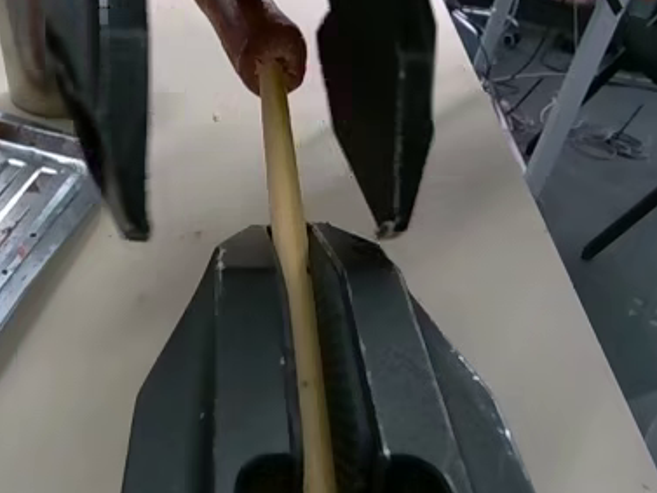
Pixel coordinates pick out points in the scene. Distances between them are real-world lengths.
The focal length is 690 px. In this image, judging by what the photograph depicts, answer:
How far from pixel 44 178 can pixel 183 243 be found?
6.2cm

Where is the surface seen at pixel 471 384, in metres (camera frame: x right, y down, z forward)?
(0.014, 0.013, 0.069)

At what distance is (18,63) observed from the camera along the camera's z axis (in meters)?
0.266

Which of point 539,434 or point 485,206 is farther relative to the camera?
point 485,206

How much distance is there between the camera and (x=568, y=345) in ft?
0.710

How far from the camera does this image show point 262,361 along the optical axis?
67mm

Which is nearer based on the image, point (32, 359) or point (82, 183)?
point (32, 359)

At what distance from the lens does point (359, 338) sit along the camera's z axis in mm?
70

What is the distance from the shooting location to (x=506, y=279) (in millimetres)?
236

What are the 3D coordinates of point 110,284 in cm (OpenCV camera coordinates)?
(-6.6, 1.2, 20.1)

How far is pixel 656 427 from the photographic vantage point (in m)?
0.363

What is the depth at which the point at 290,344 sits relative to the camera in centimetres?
7.0

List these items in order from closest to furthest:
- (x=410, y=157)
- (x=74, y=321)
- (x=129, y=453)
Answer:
1. (x=129, y=453)
2. (x=410, y=157)
3. (x=74, y=321)

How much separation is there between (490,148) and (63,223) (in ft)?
0.610

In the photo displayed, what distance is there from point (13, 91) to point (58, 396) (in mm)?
167

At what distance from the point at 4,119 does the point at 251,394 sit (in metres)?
0.235

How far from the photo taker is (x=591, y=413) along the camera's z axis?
7.73 inches

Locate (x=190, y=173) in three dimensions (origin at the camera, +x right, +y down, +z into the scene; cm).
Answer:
(-5.3, -2.8, 25.6)

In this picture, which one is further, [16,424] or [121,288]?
[121,288]

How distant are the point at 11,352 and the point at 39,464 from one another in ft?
0.120

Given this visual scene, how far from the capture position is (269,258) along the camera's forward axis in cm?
8.2

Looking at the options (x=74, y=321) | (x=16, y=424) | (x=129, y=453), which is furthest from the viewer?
(x=74, y=321)

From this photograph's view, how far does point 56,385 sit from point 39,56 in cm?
15.7
